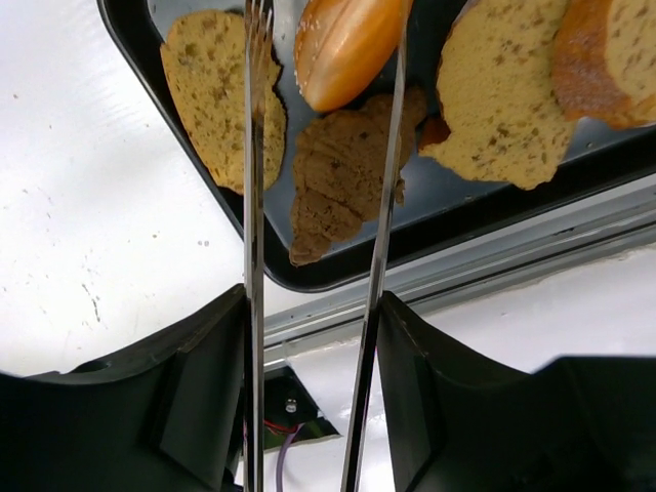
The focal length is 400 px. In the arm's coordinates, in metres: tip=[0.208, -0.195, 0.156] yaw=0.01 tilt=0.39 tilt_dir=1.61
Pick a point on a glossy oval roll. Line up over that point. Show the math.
Glossy oval roll: at (346, 38)
Going straight down, the gripper lands at: (320, 208)
Error right in the image ≈ 0.013 m
Error up in the image ≈ 0.084 m
Image right, in the arm's axes = (cos(yaw), sin(yaw)) = (cos(0.01), sin(0.01)) = (1.000, 0.010)
Image up, in the arm's axes = (-sin(yaw), cos(yaw)) = (-0.010, 1.000)
Move = error right × image right + error up × image up = 0.013 × (1.000, 0.010) + 0.084 × (-0.010, 1.000) = (0.012, 0.084) m
New position = tip + move = (0.208, -0.195) + (0.012, 0.084) = (0.220, -0.111) m
Distance to move = √(0.012² + 0.084²) = 0.085 m
Already lined up (within 0.02 m)? 0.085 ≥ 0.02, so no
